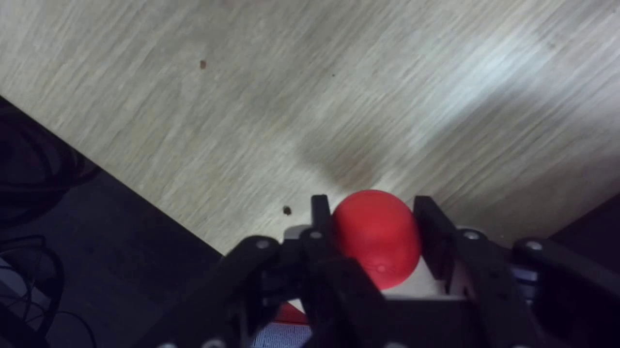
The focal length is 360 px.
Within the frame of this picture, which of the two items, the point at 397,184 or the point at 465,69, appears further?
the point at 397,184

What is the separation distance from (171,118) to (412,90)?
12.4 cm

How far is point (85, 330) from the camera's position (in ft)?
3.729

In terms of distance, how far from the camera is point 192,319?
8.5 centimetres

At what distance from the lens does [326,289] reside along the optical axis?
94 millimetres

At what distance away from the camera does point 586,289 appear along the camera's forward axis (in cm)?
9.9

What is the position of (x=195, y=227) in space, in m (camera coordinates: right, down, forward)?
(-0.066, 0.030, 0.205)

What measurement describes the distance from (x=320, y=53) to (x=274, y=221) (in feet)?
0.309

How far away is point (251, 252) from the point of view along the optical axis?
11.3 centimetres

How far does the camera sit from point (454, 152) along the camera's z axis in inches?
7.31

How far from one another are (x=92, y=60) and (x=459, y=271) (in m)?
0.189

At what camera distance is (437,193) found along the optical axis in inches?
7.64

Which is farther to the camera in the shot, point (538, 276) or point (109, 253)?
point (109, 253)

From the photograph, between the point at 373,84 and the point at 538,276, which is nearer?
the point at 538,276

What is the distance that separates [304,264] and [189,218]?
11.0 cm

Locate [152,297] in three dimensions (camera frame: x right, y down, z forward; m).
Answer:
(-0.480, 0.374, 1.086)

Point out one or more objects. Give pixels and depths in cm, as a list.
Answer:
- table (232,121): 18.4 cm
- red ball (378,237): 14.0 cm

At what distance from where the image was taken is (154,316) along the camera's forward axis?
1.110m
